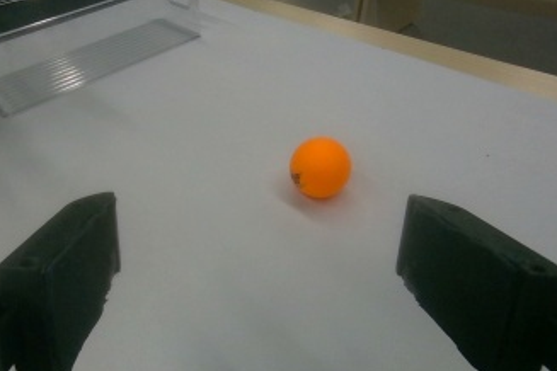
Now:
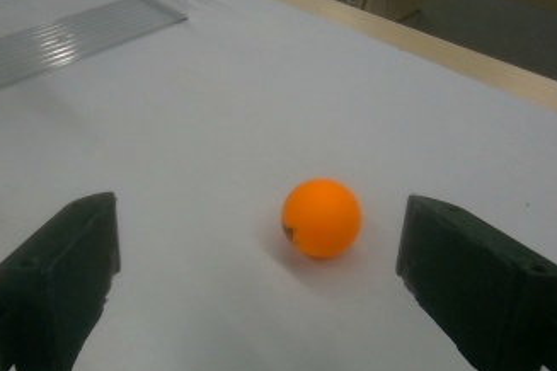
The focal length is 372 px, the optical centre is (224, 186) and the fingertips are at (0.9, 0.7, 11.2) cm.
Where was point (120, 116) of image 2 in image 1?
[152, 113]
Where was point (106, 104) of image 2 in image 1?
[140, 104]
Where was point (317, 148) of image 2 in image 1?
[318, 126]
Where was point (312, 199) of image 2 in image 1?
[314, 152]
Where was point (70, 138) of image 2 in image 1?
[114, 132]
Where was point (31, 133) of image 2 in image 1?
[82, 130]
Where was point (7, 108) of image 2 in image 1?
[60, 112]
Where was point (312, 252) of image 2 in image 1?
[314, 194]
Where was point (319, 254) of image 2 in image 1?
[319, 195]
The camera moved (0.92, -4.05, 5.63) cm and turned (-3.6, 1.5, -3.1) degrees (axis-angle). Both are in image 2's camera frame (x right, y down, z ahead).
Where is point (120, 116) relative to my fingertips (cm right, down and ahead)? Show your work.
Match in image 1: (152, 113)
Lens distortion: small
Corrected for the turn = (152, 113) rotated by (3.6, -1.5, 3.1) degrees = (145, 84)
Disparity in y = 84 − 116 = -32 px
Pixels from centre = 84 − 186 = -102 px
Depth = (focal length × move down − pixels from centre × move ahead) / disparity = (372 × (-4.05) − (-102) × 5.63) / (-32) = (-1506.6 − (-574.26)) / (-32) = -932.34 / (-32) = 29.1 cm
Right of the camera = (x − centre x) × depth / focal length = (120 − 224) × 29.1 / 372 = -8.1 cm
Down from the camera = (y − centre y) × depth / focal length = (116 − 186) × 29.1 / 372 = -5.5 cm
Offset = (right, down, depth) − fingertips = (-8.1, -5.5, 29.1) − (0.9, 0.7, 11.2) = (-9.0, -6.2, 17.9) cm
Would the fingertips close on that exact spot? no
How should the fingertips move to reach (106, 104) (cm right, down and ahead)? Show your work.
Match in image 1: (140, 104)
Lens distortion: small
Corrected for the turn = (140, 104) rotated by (3.6, -1.5, 3.1) degrees = (134, 74)
Disparity in y = 74 − 104 = -30 px
Pixels from centre = 74 − 186 = -112 px
Depth = (focal length × move down − pixels from centre × move ahead) / disparity = (372 × (-4.05) − (-112) × 5.63) / (-30) = (-1506.6 − (-630.56)) / (-30) = -876.04 / (-30) = 29.2 cm
Right of the camera = (x − centre x) × depth / focal length = (106 − 224) × 29.2 / 372 = -9.3 cm
Down from the camera = (y − centre y) × depth / focal length = (104 − 186) × 29.2 / 372 = -6.4 cm
Offset = (right, down, depth) − fingertips = (-9.3, -6.4, 29.2) − (0.9, 0.7, 11.2) = (-10.2, -7.1, 18.0) cm
Would the fingertips close on that exact spot? no
